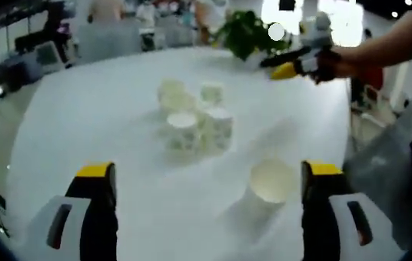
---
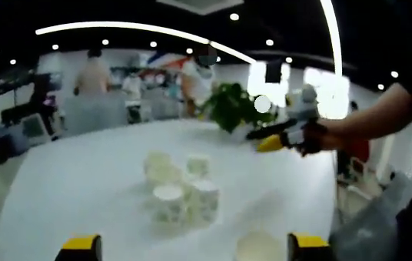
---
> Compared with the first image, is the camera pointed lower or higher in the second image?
Higher
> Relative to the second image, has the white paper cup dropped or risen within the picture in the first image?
Risen
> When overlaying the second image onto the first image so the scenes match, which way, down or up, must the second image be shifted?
Up
